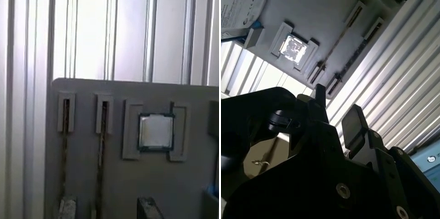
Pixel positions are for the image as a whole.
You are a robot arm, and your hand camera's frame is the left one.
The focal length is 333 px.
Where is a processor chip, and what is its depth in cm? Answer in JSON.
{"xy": [156, 131], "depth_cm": 32.0}
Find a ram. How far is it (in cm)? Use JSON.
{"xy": [100, 164], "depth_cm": 32.9}
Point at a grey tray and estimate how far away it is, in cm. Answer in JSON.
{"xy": [192, 104], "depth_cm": 33.0}
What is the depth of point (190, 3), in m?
0.330
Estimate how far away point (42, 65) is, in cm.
33.0
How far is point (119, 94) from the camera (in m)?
0.325
